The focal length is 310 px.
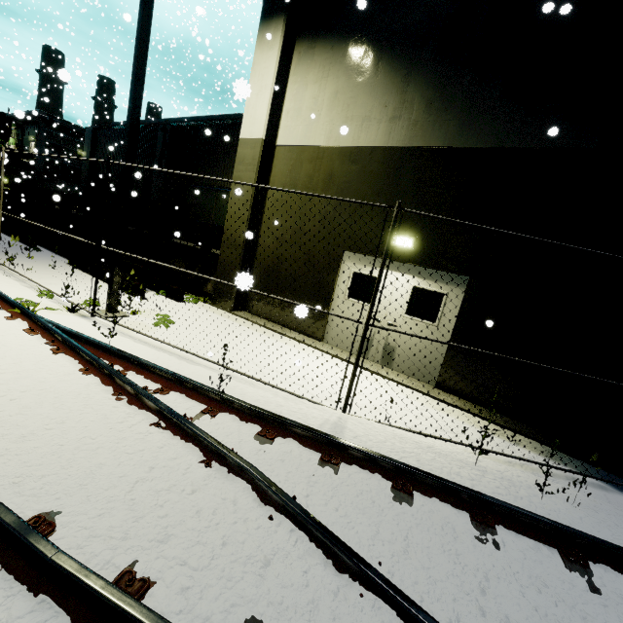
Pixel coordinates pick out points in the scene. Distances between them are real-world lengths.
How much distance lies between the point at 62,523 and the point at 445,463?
3603mm

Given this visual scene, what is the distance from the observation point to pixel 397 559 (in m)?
2.31

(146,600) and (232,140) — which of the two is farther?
(232,140)

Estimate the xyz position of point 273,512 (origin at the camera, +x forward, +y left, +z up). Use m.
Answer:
(2.48, 0.31, -1.60)

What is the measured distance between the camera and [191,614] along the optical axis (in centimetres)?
170

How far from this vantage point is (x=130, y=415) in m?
3.30

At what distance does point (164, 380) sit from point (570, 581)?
4.41 metres

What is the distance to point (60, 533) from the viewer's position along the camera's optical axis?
6.37 feet

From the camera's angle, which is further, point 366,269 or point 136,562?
point 366,269

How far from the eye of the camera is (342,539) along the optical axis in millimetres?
2377

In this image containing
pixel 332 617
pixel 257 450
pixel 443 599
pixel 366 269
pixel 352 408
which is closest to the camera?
pixel 332 617

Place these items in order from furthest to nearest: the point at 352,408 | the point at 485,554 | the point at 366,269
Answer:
the point at 366,269 → the point at 352,408 → the point at 485,554

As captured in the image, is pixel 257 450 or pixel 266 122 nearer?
pixel 257 450

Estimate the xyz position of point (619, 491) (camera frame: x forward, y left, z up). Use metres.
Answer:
(4.46, -4.41, -2.57)

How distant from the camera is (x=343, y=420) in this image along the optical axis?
4254 mm

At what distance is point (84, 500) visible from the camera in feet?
7.26

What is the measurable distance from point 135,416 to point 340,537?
237 cm

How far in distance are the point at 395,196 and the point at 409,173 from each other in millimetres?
536

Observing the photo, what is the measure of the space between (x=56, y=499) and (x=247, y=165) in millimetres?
8738

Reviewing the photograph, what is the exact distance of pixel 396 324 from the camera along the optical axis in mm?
7312

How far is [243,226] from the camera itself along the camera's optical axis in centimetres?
911

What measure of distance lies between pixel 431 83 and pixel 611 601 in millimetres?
8300

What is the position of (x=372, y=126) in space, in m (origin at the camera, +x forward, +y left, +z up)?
(7.42, -1.45, 4.42)
